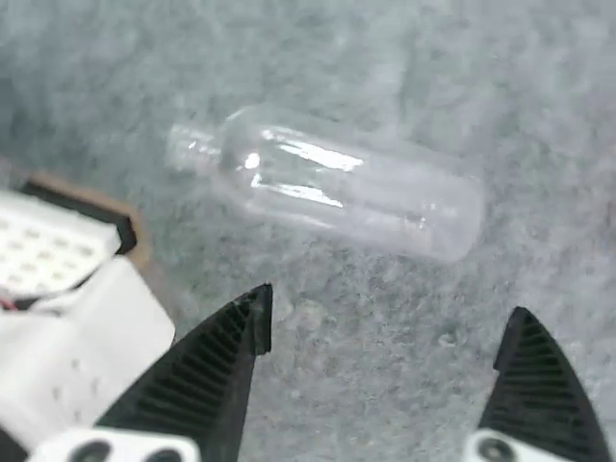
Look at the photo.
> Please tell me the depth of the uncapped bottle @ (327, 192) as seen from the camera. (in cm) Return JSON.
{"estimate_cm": 19.0}
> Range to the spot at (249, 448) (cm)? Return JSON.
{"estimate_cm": 23.7}
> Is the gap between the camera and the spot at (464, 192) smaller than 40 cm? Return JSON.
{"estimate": true}
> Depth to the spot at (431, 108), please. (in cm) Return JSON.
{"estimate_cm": 18.1}
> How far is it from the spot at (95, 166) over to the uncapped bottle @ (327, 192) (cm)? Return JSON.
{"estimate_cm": 9.7}
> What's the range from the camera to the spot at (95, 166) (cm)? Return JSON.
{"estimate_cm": 17.9}
